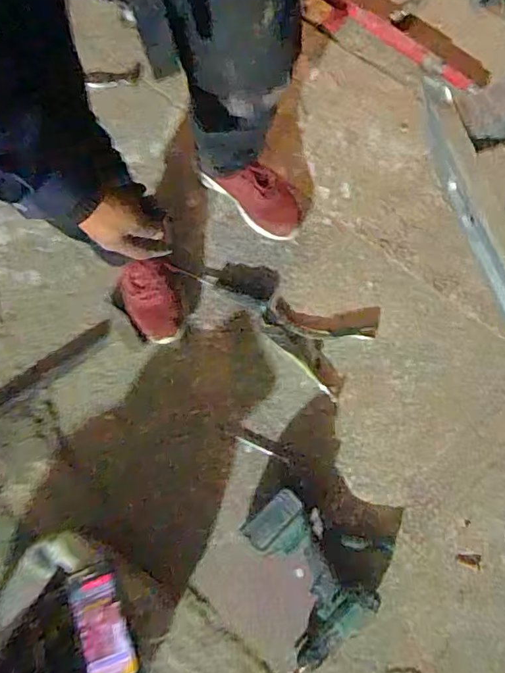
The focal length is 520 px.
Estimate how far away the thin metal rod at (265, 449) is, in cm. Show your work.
Endpoints: (235, 439), (289, 460)
True size ~ 10.5 cm
Apparent size = sqrt((289 - 235)**2 + (460 - 439)**2) = 58 px
Distance from the camera = focal length * true size / apparent size = 520 * 10.5 / 58 = 94.1 cm
